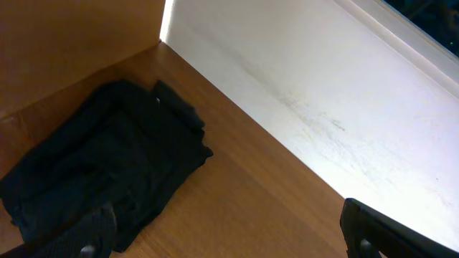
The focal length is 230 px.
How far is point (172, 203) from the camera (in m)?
0.486
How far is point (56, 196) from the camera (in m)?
0.359
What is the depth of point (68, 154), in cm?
39.5
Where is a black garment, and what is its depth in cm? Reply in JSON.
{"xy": [120, 156], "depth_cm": 42.0}
